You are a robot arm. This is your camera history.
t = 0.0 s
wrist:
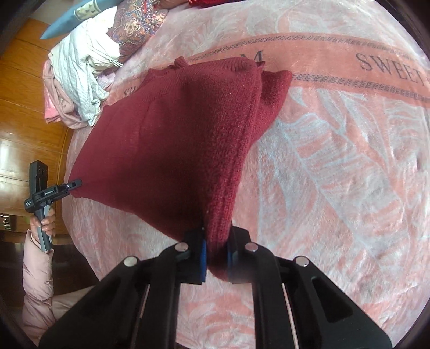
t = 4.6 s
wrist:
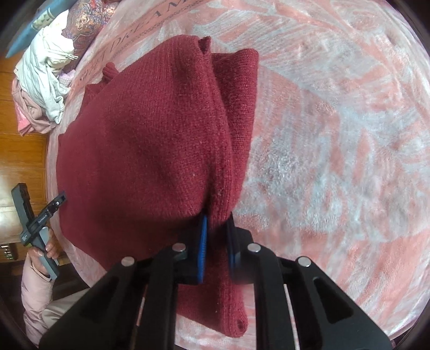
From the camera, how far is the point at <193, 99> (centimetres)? 10.4 centimetres.
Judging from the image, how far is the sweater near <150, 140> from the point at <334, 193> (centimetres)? 13.4 centimetres.
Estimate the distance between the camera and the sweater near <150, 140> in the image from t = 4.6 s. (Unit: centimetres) 11.6 centimetres.
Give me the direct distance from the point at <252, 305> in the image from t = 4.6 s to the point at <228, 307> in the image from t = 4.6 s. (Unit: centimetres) 2.7 centimetres.
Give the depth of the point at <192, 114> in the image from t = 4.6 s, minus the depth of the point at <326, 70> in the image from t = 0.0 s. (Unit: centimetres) -5.2 centimetres.
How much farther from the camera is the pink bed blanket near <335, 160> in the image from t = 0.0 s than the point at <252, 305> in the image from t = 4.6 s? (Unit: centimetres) 4.1 centimetres.
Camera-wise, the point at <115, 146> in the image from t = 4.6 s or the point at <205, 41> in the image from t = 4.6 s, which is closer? The point at <205, 41> in the image from t = 4.6 s.
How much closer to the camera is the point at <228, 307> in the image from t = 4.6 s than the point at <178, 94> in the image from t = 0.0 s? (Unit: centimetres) 11.5 centimetres.
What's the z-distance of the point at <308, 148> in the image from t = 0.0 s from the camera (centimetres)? 16.3 centimetres.
